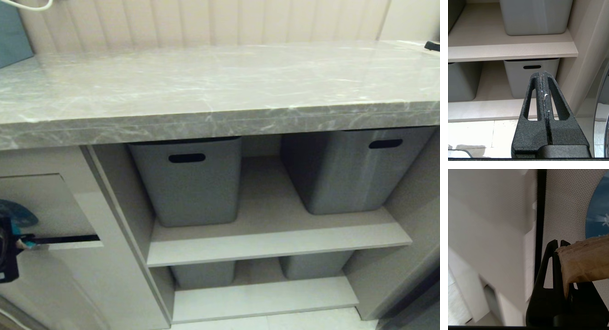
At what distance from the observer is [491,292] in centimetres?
90.7

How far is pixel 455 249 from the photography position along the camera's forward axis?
1.256 ft

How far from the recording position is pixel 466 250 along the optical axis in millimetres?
330

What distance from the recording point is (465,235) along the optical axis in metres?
0.290

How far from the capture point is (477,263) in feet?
1.052

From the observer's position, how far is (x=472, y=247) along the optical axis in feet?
0.968
